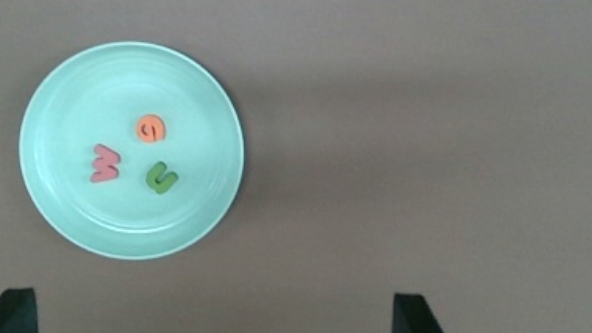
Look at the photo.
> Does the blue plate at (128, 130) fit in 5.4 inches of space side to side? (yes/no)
no
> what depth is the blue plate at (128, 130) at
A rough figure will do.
Looks like 22 inches.
